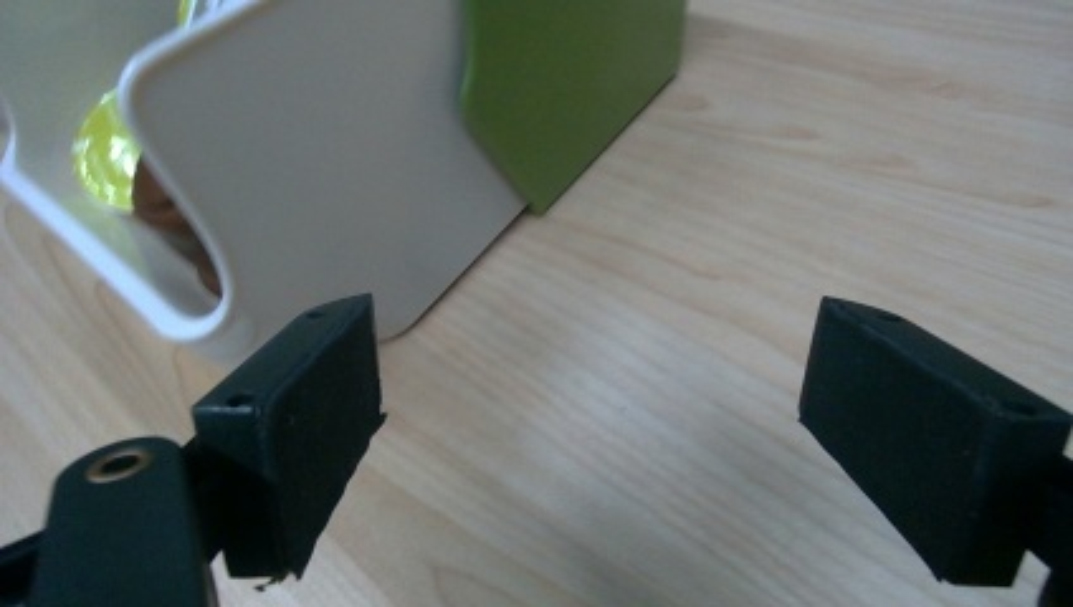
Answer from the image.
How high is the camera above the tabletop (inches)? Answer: 6
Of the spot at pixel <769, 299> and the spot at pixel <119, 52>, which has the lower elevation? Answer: spot at pixel <769, 299>
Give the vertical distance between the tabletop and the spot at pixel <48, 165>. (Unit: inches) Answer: 2
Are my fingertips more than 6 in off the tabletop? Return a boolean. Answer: false
